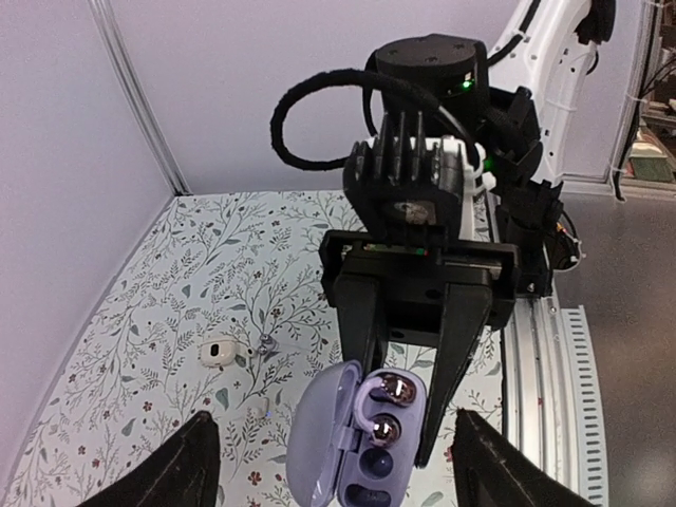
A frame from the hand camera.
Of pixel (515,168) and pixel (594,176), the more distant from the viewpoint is pixel (594,176).
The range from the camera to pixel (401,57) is 7 inches.
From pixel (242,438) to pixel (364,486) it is 13 inches.
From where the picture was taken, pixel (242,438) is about 16 inches away.
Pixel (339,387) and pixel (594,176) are 30 inches apart.
